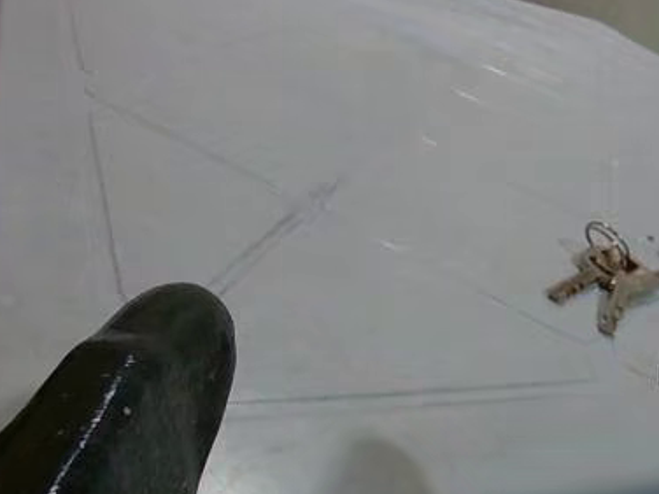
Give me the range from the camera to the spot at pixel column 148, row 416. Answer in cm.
It's 7.3 centimetres away.
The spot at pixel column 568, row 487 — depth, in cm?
That's 16.2 centimetres.
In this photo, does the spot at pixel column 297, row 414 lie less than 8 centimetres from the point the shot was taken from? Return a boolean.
False
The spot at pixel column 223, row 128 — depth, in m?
That's 0.297 metres.
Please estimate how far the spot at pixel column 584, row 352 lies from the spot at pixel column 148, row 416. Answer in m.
My estimate is 0.171 metres.
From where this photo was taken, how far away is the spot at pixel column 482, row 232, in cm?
It's about 27.2 centimetres away.
